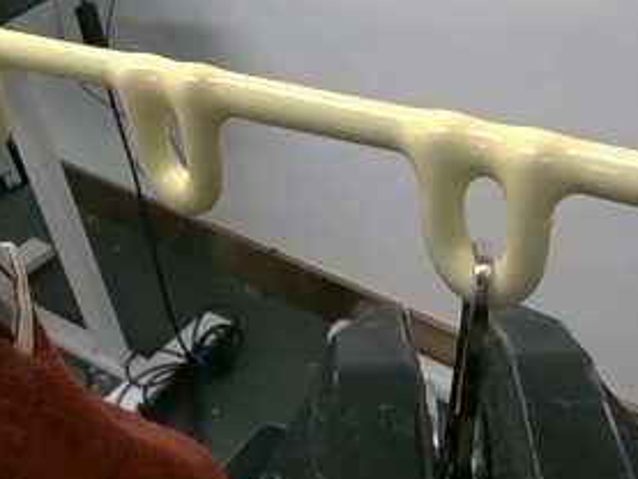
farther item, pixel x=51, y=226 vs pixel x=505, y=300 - pixel x=51, y=226
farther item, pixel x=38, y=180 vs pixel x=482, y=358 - pixel x=38, y=180
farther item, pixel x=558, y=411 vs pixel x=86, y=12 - pixel x=86, y=12
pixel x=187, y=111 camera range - 10.5 centimeters
